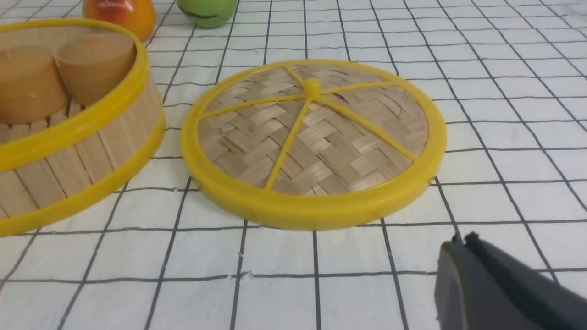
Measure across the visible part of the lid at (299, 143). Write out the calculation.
True span ≈ 21.5 cm
Opposite edges: (194, 177), (431, 101)
Apparent span = √((431 − 194)² + (177 − 101)²) = 249 px
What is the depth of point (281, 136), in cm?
31.7
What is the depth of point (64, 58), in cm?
34.4
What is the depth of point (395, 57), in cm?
48.1
